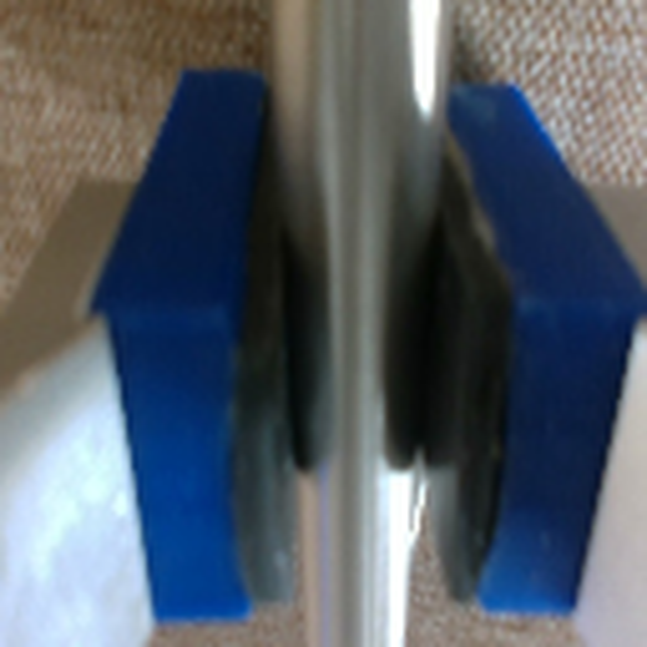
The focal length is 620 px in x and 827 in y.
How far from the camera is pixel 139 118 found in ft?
0.68

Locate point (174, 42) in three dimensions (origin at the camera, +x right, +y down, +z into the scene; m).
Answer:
(-0.046, -0.064, 0.193)

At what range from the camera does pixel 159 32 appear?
0.19 m

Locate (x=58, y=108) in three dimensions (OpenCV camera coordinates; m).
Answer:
(-0.088, -0.053, 0.209)

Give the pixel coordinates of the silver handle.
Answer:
(351, 305)

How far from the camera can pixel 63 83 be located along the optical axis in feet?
0.67

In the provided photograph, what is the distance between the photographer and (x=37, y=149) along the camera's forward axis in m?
0.22

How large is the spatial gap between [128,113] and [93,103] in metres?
0.01

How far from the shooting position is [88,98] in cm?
20.6

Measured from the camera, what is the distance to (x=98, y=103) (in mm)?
206

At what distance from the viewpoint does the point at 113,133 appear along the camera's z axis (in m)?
0.21

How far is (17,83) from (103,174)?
1.31 inches

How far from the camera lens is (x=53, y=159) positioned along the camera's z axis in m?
0.22
